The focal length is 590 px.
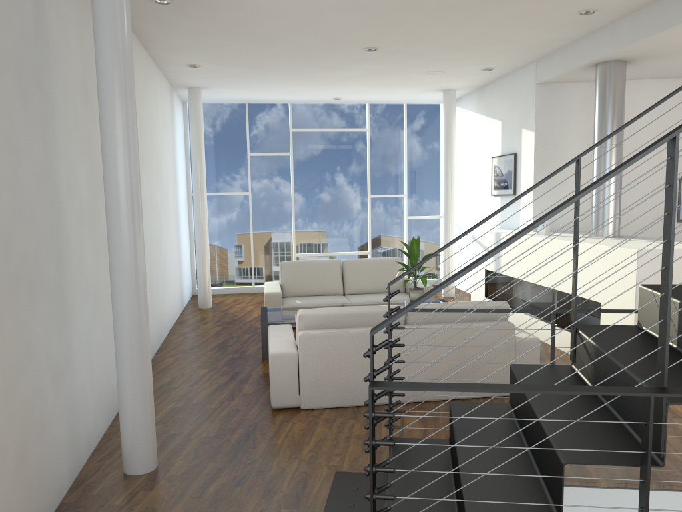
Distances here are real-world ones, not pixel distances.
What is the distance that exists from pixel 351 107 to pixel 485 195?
2192 mm

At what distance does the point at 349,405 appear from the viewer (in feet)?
11.1

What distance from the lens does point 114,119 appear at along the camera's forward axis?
2.41m

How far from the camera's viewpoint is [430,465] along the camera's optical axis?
2.27 metres

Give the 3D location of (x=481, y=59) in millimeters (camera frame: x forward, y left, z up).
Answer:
(5302, -1265, 1900)

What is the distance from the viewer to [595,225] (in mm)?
4742

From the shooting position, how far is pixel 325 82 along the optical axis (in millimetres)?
6193

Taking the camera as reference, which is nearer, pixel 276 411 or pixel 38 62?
pixel 38 62

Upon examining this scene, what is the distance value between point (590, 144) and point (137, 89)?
3.95 meters

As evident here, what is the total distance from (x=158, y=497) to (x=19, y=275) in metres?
1.04

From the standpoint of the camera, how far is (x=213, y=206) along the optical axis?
296 inches

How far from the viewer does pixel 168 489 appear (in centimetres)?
246

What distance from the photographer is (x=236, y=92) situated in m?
6.66

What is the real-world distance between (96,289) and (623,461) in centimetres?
253

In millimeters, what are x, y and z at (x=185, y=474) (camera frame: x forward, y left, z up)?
(2595, 684, -891)

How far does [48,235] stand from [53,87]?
0.64 meters

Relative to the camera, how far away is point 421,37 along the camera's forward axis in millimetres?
4533

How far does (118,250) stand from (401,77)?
14.1 feet

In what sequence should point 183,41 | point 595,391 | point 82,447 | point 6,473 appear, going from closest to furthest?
point 595,391 → point 6,473 → point 82,447 → point 183,41

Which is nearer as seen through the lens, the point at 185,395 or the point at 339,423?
the point at 339,423

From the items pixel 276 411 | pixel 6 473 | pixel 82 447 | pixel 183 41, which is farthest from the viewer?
pixel 183 41

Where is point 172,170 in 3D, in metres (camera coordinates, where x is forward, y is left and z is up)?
(6.12, 1.74, 1.05)

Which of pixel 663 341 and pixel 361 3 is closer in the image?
pixel 663 341
